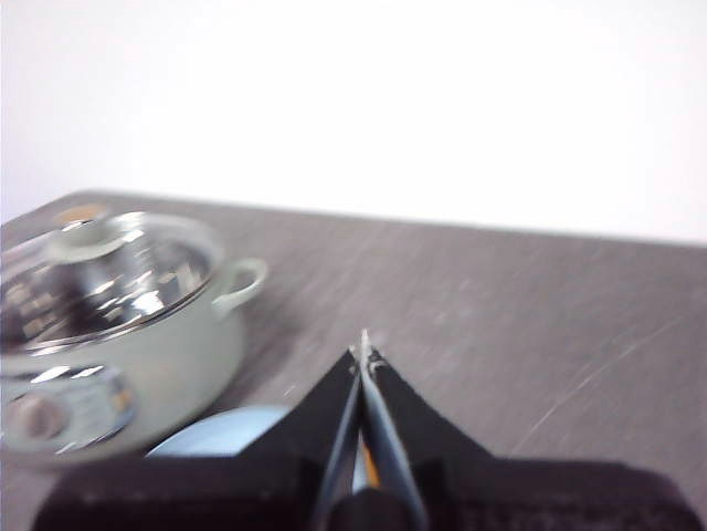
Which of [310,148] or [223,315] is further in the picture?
[310,148]

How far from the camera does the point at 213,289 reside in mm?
439

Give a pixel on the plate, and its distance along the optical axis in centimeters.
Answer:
(221, 434), 44.1 centimeters

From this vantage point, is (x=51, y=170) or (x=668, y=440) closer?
(x=668, y=440)

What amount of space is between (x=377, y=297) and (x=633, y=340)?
0.974 ft

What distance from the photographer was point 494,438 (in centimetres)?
43.9

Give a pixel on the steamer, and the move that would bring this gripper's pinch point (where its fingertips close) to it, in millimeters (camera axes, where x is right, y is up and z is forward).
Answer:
(109,332), offset (-192, -26, 248)

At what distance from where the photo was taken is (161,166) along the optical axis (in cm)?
96.7

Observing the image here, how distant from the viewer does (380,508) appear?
3.48 inches

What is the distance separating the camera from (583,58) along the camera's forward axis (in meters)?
0.640

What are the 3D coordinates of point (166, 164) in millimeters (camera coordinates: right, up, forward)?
(-377, 192, 962)

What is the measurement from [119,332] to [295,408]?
0.337m

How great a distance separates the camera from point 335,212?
889 mm

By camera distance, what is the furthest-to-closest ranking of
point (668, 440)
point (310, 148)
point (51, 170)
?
point (51, 170) → point (310, 148) → point (668, 440)

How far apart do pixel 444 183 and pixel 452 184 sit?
1.2cm

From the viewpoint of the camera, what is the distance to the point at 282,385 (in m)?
0.513

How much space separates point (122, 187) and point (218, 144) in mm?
272

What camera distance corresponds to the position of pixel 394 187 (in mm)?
828

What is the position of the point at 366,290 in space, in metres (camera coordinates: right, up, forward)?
(0.005, -0.035, 0.664)
